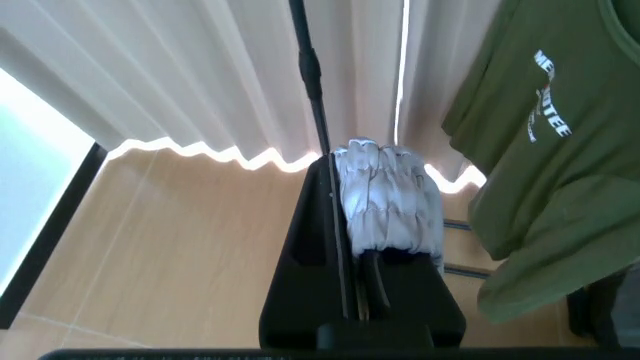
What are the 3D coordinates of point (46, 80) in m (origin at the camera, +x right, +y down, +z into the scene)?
(-0.959, -0.350, 1.164)

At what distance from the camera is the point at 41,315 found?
50.24 inches

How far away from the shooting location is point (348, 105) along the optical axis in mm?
927

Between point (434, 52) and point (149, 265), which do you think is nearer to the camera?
point (434, 52)

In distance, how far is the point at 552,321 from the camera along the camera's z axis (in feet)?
3.196

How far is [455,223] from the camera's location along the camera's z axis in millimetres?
1151

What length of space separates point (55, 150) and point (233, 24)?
1164 millimetres

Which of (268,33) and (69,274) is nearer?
(268,33)

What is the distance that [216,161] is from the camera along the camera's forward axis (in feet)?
4.736

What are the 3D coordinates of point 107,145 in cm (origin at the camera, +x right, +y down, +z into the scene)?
(-99.0, -15.8, 155.3)

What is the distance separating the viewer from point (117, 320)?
1217mm

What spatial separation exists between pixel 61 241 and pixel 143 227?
38.4 cm

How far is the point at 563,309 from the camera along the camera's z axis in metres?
0.983

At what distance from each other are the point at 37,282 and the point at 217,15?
1.368 meters

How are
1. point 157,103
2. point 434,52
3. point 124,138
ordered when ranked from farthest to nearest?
point 124,138 → point 157,103 → point 434,52

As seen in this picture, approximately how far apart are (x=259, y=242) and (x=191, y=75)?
637 mm

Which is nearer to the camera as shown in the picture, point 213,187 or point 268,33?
point 268,33

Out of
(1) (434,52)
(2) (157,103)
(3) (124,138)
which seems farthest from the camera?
(3) (124,138)

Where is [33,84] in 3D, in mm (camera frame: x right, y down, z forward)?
(-1046, -349, 1212)

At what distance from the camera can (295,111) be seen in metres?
0.991

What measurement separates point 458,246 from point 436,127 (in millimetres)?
436

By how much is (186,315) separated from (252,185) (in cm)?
54.3

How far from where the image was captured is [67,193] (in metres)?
1.433
